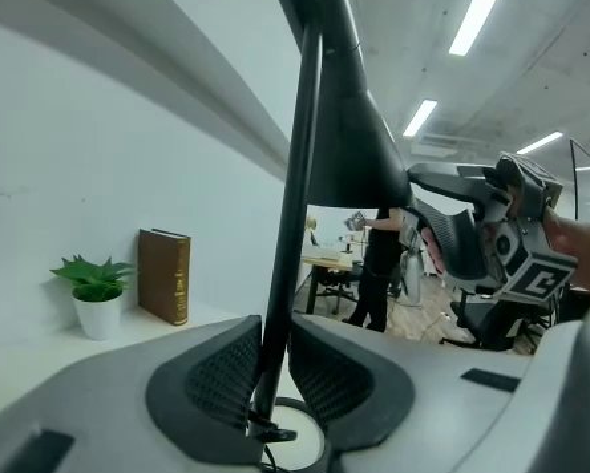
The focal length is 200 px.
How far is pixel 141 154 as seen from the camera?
1.322ft

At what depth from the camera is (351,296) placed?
261.4 cm

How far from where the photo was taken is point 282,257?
0.10m

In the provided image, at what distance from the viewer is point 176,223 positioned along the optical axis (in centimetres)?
57.6

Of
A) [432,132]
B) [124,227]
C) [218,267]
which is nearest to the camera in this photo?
[124,227]

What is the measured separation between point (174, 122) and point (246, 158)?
490 mm

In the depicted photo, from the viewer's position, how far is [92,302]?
265mm

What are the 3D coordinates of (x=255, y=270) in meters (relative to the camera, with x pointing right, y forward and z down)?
(-0.253, 1.294, 0.225)

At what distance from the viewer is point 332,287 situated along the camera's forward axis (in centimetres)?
282.3

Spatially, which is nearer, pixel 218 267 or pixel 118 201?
pixel 118 201

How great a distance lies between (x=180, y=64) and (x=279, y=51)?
23.75 inches

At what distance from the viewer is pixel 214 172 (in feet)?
2.37

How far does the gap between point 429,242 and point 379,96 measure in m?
3.94

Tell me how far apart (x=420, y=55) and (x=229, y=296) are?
136.96 inches

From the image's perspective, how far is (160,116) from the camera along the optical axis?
1.398 ft

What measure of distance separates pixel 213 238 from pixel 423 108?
12.240ft

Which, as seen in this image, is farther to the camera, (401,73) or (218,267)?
(401,73)

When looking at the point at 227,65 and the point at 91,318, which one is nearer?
the point at 91,318

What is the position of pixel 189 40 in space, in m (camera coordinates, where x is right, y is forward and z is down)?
(-0.255, 0.328, -0.502)

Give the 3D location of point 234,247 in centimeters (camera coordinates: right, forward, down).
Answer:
(-30.2, 98.0, 6.0)

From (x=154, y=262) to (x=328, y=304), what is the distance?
2432mm

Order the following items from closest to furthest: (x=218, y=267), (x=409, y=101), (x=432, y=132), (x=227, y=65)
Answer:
(x=227, y=65)
(x=218, y=267)
(x=409, y=101)
(x=432, y=132)

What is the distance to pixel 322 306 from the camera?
99.37 inches
